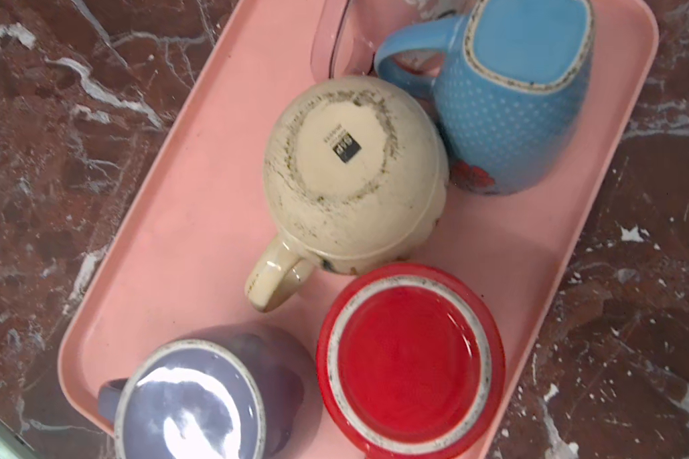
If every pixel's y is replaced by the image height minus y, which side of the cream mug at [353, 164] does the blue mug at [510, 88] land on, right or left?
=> right
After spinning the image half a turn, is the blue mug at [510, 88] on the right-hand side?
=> no
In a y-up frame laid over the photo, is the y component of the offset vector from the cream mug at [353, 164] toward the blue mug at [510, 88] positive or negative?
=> positive
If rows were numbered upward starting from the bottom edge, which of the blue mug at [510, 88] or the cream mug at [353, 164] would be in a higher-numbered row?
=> the blue mug
